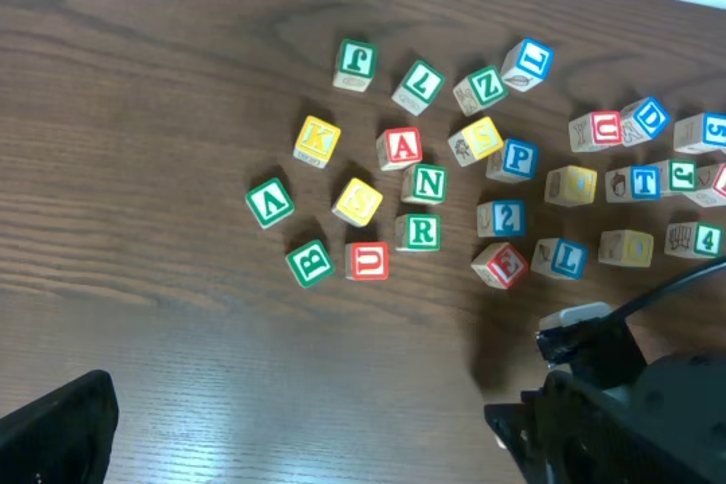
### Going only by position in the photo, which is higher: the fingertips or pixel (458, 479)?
The fingertips

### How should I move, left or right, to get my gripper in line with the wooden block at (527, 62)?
Right

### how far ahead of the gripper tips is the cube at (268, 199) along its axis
~10.2 inches

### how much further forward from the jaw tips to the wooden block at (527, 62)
~13.7 inches

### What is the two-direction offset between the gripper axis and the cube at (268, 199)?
1.7 inches left, then 2.0 inches down

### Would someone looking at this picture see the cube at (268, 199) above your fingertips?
Yes

